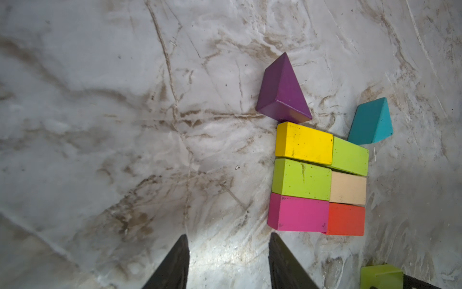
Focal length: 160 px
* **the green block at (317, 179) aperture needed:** 3.0 cm
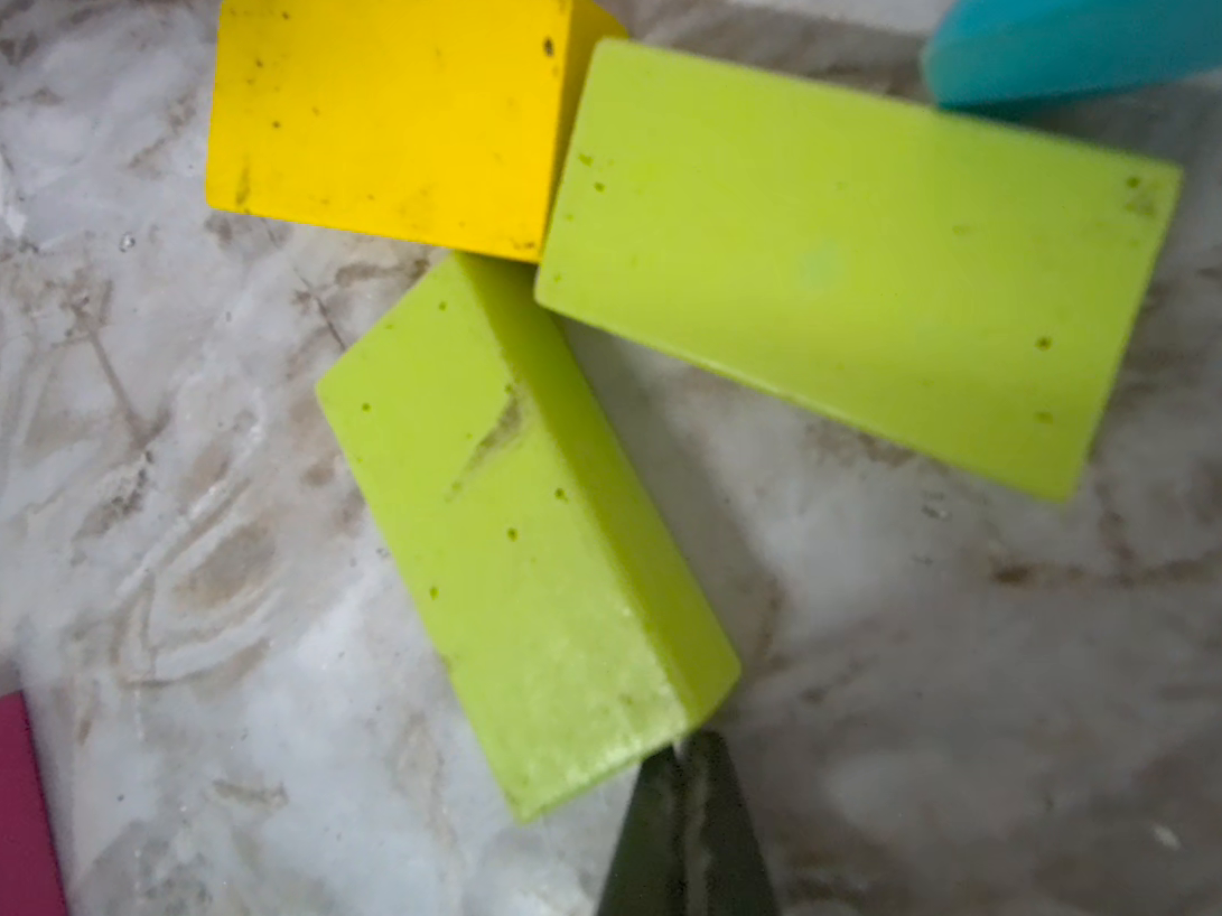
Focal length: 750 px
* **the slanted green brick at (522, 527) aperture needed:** 3.2 cm
